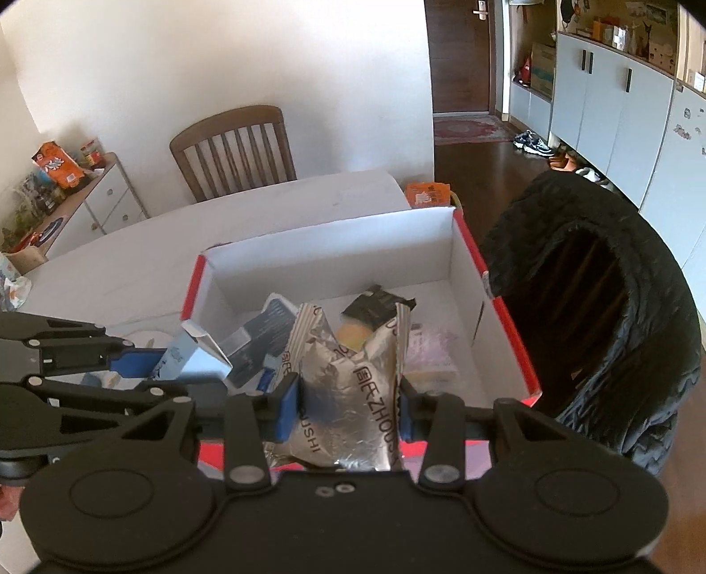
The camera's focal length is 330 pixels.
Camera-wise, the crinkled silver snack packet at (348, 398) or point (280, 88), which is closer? the crinkled silver snack packet at (348, 398)
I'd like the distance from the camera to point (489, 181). 1922 mm
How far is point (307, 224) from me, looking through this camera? 525 mm
